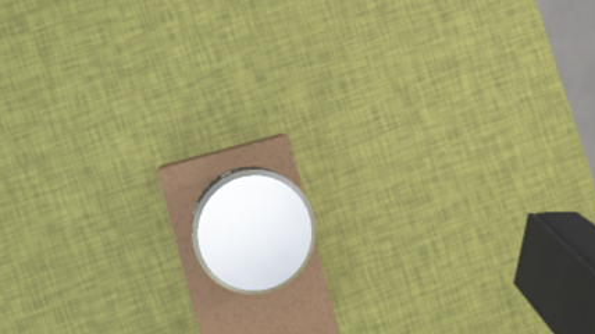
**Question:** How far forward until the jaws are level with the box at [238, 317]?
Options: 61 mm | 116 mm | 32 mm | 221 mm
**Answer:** 221 mm

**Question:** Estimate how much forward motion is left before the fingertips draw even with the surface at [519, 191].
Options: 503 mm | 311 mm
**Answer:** 311 mm

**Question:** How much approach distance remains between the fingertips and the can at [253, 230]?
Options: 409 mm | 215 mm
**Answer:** 215 mm

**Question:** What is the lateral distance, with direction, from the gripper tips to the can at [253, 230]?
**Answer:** 11 mm to the right

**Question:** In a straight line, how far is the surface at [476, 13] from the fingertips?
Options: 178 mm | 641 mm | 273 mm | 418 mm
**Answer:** 418 mm

